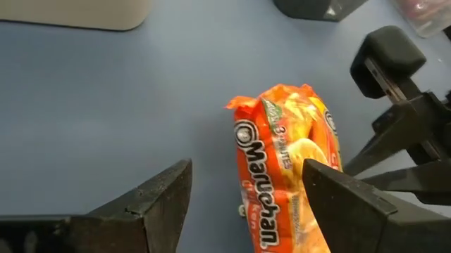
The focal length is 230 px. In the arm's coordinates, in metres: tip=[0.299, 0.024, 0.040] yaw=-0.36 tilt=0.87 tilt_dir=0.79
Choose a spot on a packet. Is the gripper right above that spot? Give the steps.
Packet: pixel (286, 169)
Spot straight below the gripper: (242, 171)
Error right in the image ≈ 0.016 m
Error up in the image ≈ 0.000 m
Image right, in the arm's axes = (cos(yaw), sin(yaw)) = (cos(-0.36), sin(-0.36)) = (0.936, -0.352)
Image up, in the arm's axes = (-sin(yaw), cos(yaw)) = (0.352, 0.936)
Move = error right * image right + error up * image up = 0.016 * (0.936, -0.352) + 0.000 * (0.352, 0.936) = (0.015, -0.006) m
New position = tip + move = (0.299, 0.024) + (0.015, -0.006) = (0.314, 0.018) m
Length of the move = sqrt(0.015^2 + (-0.006)^2) = 0.016 m
Lined up (within 0.02 m)? 0.016 < 0.02, so yes
